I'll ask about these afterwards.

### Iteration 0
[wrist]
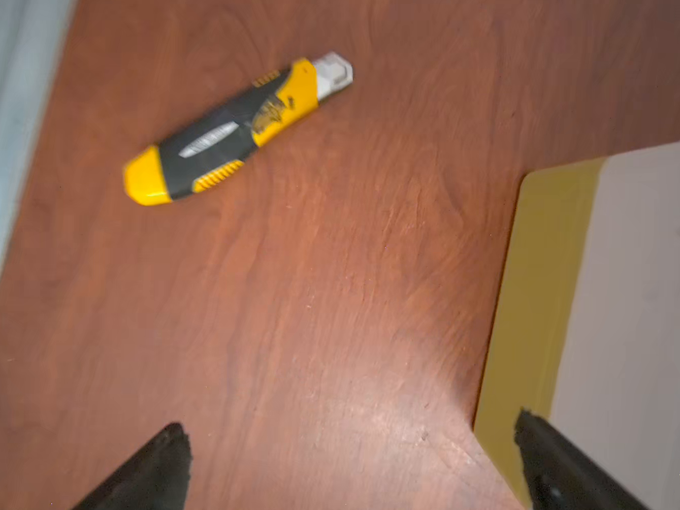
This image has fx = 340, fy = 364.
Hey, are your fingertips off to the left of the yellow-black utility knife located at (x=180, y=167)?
No
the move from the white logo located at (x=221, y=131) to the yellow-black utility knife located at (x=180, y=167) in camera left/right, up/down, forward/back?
Left: 2.5 centimetres; down: 2.2 centimetres; back: 0.2 centimetres

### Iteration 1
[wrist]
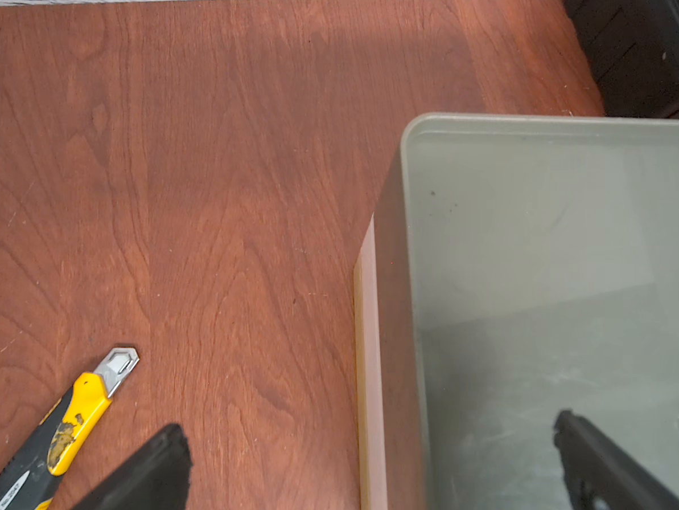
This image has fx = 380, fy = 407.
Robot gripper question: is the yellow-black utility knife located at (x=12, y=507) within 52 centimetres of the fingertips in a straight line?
Yes
